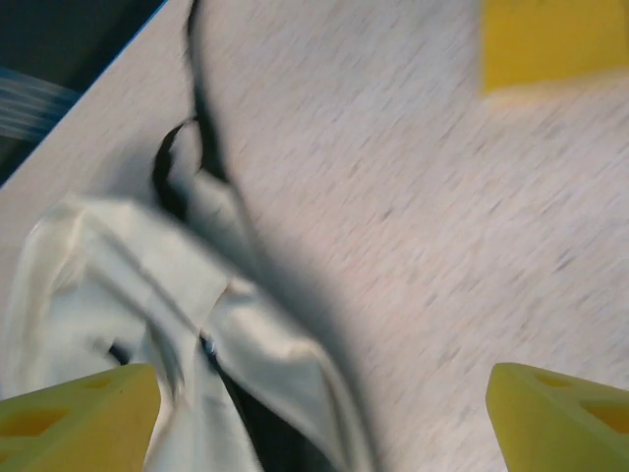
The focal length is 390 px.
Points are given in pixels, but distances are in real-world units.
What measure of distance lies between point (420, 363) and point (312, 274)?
9.6cm

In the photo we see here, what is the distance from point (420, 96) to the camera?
0.239 metres

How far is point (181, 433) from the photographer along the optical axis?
0.267 meters

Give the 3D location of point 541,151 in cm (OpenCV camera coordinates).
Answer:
(12.0, -4.7, 20.4)

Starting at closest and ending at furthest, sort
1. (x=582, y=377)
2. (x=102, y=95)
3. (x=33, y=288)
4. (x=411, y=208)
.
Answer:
(x=582, y=377), (x=411, y=208), (x=33, y=288), (x=102, y=95)

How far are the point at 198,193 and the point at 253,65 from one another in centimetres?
11.5

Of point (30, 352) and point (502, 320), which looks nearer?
point (502, 320)

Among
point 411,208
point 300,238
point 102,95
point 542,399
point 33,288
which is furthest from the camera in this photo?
point 102,95

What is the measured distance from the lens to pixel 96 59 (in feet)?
1.445

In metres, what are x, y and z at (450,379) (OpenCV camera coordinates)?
(0.081, 0.084, 0.230)

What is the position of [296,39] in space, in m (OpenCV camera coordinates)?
(-0.015, -0.152, 0.290)

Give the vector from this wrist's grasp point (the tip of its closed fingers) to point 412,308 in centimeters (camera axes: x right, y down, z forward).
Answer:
(5.9, 0.8, 14.9)

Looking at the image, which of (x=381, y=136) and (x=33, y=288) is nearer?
(x=381, y=136)

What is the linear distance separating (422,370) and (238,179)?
20.4 centimetres

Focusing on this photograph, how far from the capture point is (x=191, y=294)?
0.279 m

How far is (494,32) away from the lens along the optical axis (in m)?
0.201

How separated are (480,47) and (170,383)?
291mm

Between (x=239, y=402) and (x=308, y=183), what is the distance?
0.511 ft

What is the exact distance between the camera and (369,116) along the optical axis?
0.258 metres

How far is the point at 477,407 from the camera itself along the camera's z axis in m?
0.222

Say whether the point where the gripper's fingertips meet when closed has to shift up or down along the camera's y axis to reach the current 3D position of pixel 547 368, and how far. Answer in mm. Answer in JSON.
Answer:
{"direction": "down", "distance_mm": 34}

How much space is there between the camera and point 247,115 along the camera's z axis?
31.7cm

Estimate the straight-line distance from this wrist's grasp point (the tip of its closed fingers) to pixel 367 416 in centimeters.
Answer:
18.9

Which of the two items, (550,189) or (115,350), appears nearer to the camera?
(550,189)

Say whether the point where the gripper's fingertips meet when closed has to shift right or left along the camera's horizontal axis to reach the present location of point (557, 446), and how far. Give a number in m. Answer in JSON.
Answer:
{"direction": "right", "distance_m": 0.042}

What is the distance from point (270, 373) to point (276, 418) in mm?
29

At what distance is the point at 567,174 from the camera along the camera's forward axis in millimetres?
197
